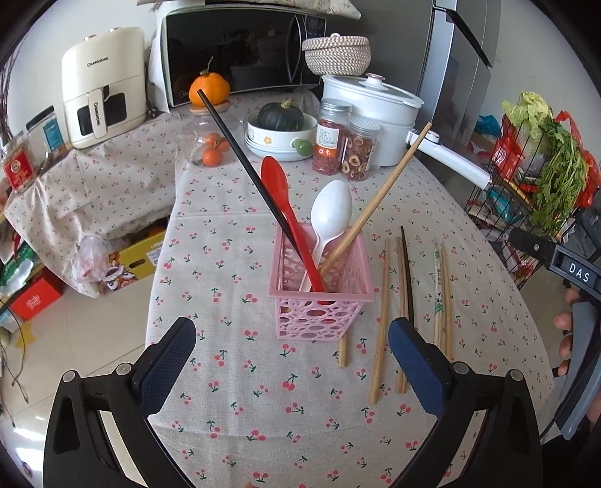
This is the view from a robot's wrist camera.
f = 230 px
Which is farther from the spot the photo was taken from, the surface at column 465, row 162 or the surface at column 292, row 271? The surface at column 465, row 162.
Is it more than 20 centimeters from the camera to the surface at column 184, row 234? Yes.
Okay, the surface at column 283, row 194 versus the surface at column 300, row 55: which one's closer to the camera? The surface at column 283, row 194.
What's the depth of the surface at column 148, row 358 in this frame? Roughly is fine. 7 centimeters.
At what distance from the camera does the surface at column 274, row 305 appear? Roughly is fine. 26 centimeters.
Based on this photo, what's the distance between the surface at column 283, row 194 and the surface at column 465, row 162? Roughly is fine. 43 centimeters.
